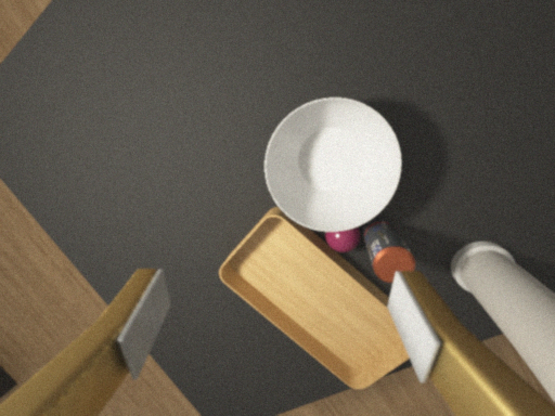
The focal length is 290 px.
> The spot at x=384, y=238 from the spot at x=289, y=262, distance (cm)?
20
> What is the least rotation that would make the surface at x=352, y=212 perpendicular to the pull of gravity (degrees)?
71
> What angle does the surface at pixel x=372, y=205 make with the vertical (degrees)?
14
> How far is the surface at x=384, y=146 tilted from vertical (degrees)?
22
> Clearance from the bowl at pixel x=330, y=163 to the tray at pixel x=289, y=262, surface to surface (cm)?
3
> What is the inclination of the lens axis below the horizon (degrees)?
71
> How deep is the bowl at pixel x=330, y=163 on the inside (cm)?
9
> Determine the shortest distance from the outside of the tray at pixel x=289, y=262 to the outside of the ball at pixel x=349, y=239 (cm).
1
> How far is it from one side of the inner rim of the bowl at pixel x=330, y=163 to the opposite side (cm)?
18
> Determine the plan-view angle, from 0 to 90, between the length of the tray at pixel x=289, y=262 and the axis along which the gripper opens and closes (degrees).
40
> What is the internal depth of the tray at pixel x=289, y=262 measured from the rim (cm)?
5
